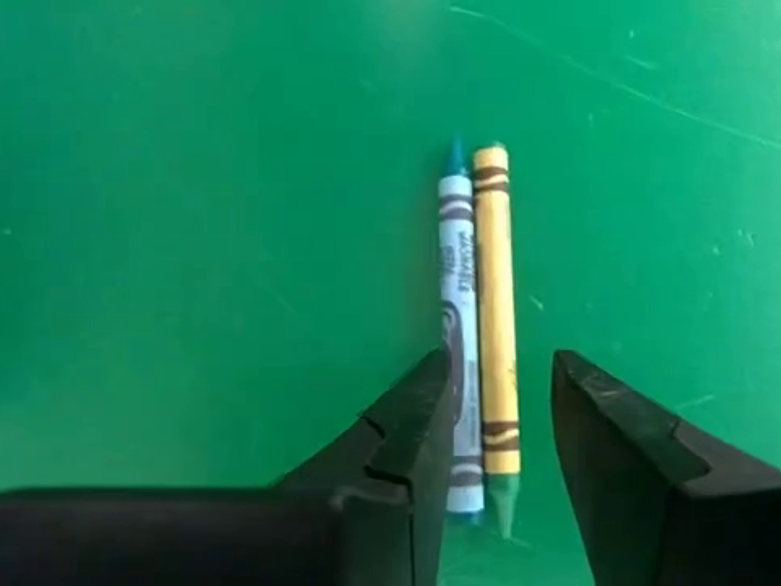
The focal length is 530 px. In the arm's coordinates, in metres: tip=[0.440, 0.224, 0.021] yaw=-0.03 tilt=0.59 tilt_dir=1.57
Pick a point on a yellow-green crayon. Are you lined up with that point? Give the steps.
Yellow-green crayon: pixel (501, 432)
Spot straight below the gripper: (512, 382)
Gap right in the picture ≈ -0.003 m
Gap up in the picture ≈ -0.011 m
Picture right, in the arm's axes = (cos(yaw), sin(yaw)) = (cos(-0.03), sin(-0.03)) = (1.000, -0.030)
Picture up, in the arm's axes = (-sin(yaw), cos(yaw)) = (0.030, 1.000)
Move = gap right · picture right + gap up · picture up = -0.003 · (1.000, -0.030) + (-0.011) · (0.030, 1.000) = (-0.003, -0.011) m
Target = tip + move = (0.440, 0.224) + (-0.003, -0.011) = (0.437, 0.213) m
Length of the move = √((-0.003)² + (-0.011)²) = 0.011 m
Lined up (within 0.02 m)? 0.011 < 0.02, so yes
